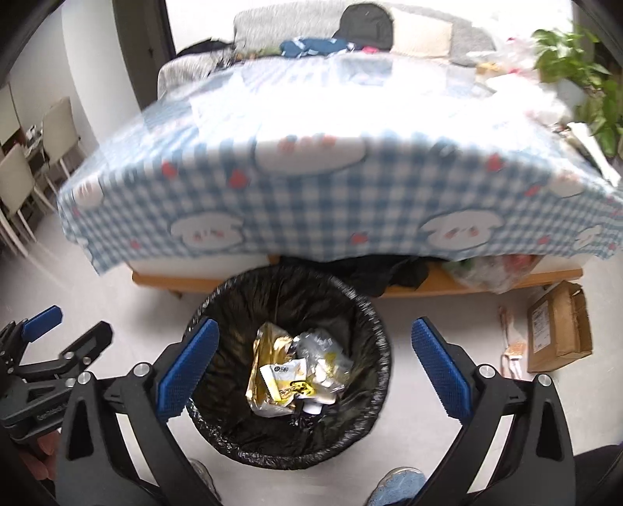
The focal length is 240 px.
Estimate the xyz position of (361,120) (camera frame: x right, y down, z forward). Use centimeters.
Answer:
(4.3, -13.0, 20.8)

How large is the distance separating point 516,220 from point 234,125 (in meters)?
0.37

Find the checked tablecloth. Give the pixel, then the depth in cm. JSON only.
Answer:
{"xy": [312, 202], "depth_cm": 25.1}

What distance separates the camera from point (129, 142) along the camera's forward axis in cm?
27.7

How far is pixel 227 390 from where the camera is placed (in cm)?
32.3

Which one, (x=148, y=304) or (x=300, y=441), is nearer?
(x=300, y=441)

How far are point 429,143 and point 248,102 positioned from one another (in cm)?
24.6

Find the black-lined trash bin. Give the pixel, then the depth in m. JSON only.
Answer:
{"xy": [374, 331], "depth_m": 0.289}

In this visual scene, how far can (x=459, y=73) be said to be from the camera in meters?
0.52

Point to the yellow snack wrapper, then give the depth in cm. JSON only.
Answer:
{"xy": [286, 383], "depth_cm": 35.6}

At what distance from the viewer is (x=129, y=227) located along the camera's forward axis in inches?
11.30

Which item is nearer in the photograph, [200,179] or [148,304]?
[200,179]

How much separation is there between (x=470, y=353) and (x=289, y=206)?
0.56 m

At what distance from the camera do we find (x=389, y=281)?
416 mm

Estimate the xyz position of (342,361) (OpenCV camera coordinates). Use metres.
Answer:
(0.041, 0.182, 0.376)

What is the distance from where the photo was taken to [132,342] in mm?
539

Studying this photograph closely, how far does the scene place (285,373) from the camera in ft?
1.19

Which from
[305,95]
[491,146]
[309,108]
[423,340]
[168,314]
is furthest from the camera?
[168,314]

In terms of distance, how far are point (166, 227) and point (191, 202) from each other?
0.250 ft

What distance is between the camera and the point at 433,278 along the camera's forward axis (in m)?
0.43
